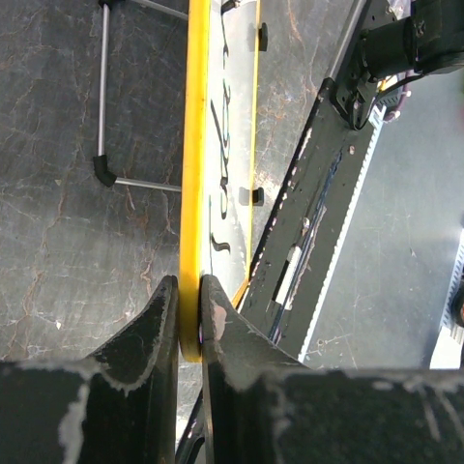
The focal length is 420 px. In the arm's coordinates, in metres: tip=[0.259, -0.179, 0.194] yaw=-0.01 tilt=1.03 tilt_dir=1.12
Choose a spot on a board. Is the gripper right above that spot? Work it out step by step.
Board: at (207, 130)
Going straight down, the gripper lands at: (40, 260)
Error right in the picture ≈ -0.005 m (measured parallel to the ground, though from here the point appears right of the landing spot)
Error up in the picture ≈ 0.051 m
Picture right, in the arm's axes = (cos(yaw), sin(yaw)) = (cos(-0.01), sin(-0.01)) = (1.000, -0.010)
Picture up, in the arm's axes = (-sin(yaw), cos(yaw)) = (0.010, 1.000)
Move = error right · picture right + error up · picture up = -0.005 · (1.000, -0.010) + 0.051 · (0.010, 1.000) = (-0.004, 0.051) m
Goal = tip + move = (0.259, -0.179) + (-0.004, 0.051) = (0.255, -0.128) m
Length of the move = √((-0.004)² + 0.051²) = 0.051 m
Lined up (within 0.02 m)? 0.051 ≥ 0.02, so no
